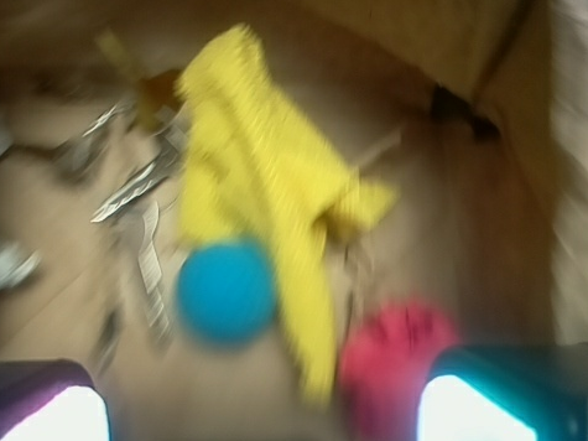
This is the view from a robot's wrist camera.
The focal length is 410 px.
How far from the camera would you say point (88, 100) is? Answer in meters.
That's 0.180m.

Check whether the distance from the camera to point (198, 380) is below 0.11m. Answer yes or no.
No

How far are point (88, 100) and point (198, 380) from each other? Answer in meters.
0.135m or so.

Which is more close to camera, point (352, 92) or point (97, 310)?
Point (97, 310) is nearer.

